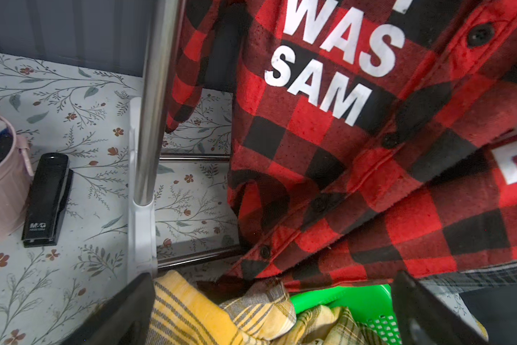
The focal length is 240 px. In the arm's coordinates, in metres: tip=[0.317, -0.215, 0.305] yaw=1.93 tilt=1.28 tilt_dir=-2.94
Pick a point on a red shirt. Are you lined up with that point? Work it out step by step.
Red shirt: at (336, 155)
Going straight down, the gripper lands at: (181, 342)
Error right in the picture ≈ 0.099 m
Error up in the picture ≈ 0.139 m
Picture right, in the arm's axes = (cos(yaw), sin(yaw)) = (cos(1.93), sin(1.93)) = (-0.352, 0.936)
Picture up, in the arm's axes = (-sin(yaw), cos(yaw)) = (-0.936, -0.352)
Move = error right × picture right + error up × picture up = 0.099 × (-0.352, 0.936) + 0.139 × (-0.936, -0.352) = (-0.165, 0.044) m
Target = tip + move = (0.317, -0.215) + (-0.165, 0.044) = (0.152, -0.171) m
Length of the move = √((-0.165)² + 0.044²) = 0.171 m
Lined up (within 0.02 m)? 0.171 ≥ 0.02, so no
